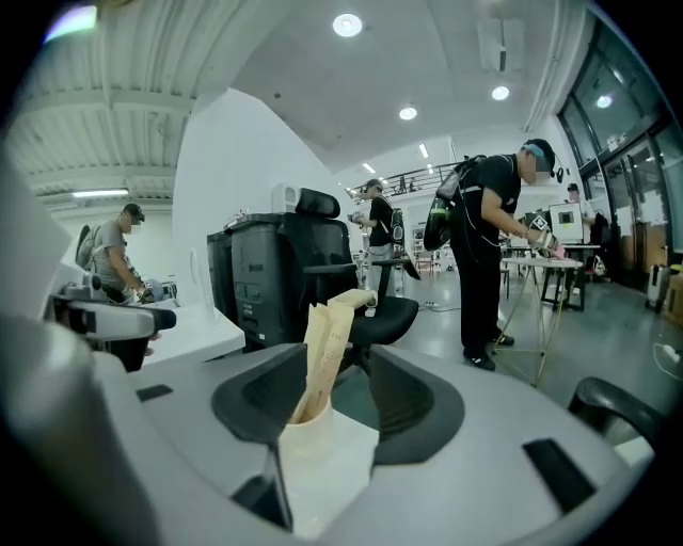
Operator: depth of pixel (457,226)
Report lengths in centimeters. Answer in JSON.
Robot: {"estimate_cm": 90}
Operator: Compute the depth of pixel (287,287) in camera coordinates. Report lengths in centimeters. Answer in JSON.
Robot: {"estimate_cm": 100}
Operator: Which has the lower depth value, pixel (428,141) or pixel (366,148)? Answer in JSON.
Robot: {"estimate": "pixel (428,141)"}
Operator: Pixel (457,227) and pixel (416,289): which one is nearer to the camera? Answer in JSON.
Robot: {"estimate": "pixel (457,227)"}
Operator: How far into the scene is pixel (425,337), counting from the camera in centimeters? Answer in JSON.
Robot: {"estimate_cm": 131}
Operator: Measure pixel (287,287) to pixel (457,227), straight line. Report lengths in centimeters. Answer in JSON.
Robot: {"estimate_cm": 116}
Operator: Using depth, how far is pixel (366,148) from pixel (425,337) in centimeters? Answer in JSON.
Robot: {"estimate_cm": 703}
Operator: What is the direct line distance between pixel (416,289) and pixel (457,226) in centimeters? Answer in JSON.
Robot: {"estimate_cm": 243}
